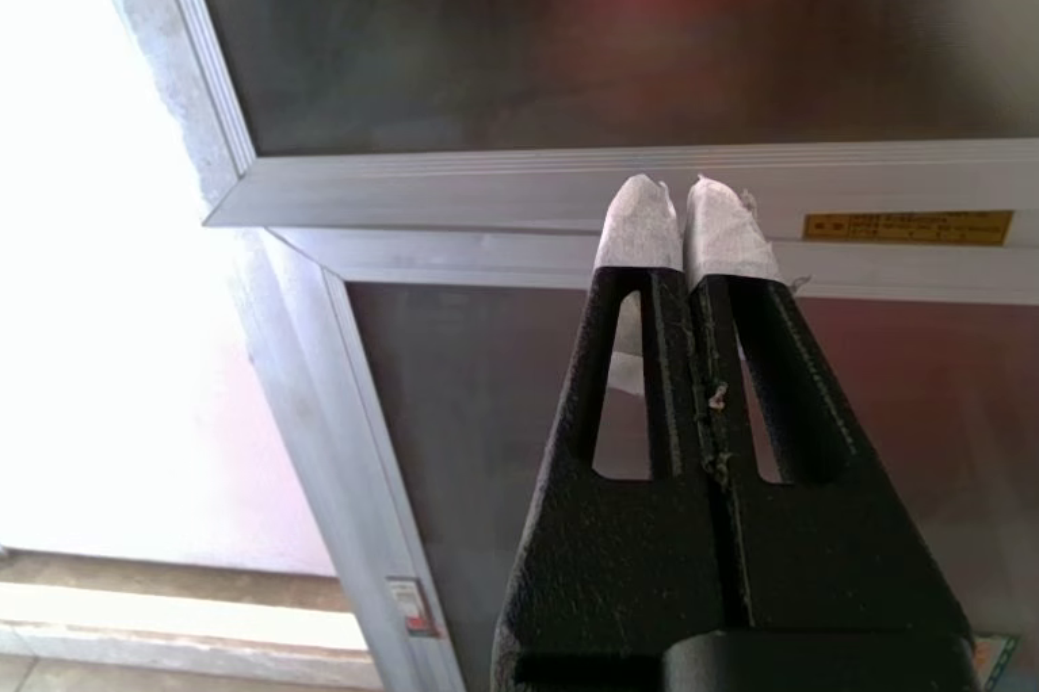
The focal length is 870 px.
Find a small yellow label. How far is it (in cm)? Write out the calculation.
Pixel: (908, 226)
Edges: (802, 228), (1009, 228)
Size in the image = 1009 - 802 = 207 px
Physical size ≈ 8.7 cm
Distance = focal length * physical size / size in the image = 870 * 8.7 / 207 = 36.6 cm
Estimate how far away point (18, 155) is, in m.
0.696
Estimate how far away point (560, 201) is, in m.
0.393
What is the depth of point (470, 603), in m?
0.628
